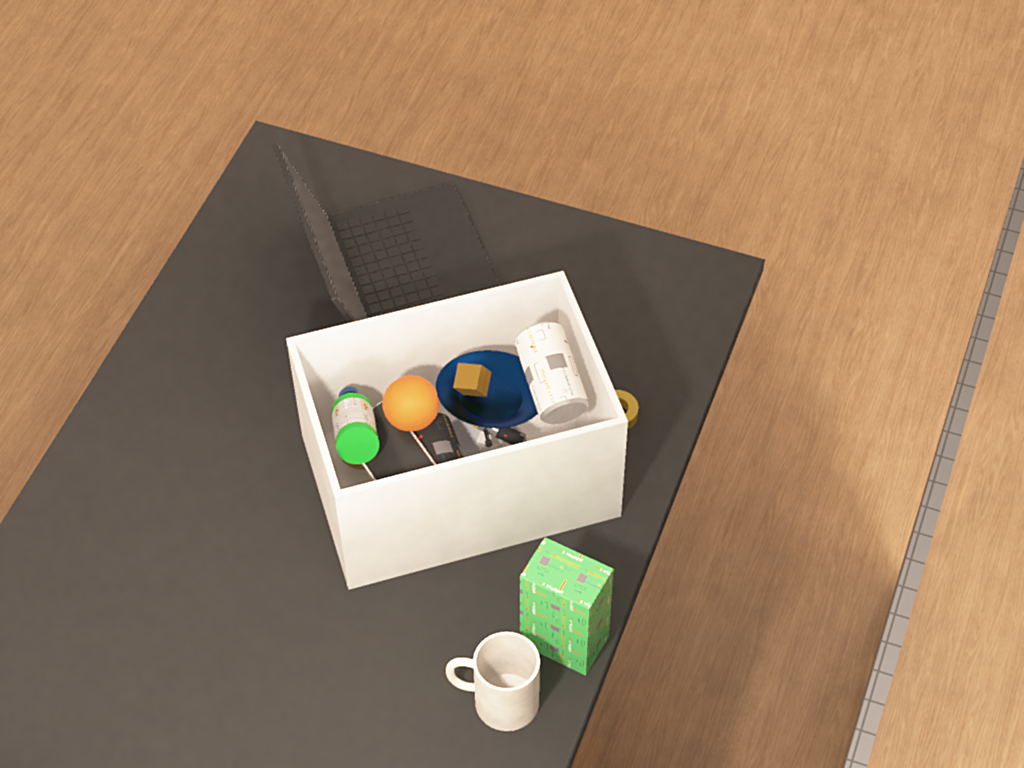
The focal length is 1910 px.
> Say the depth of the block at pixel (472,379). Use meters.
2.49m
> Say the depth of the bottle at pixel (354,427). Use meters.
2.44m
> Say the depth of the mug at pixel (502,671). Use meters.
2.43m
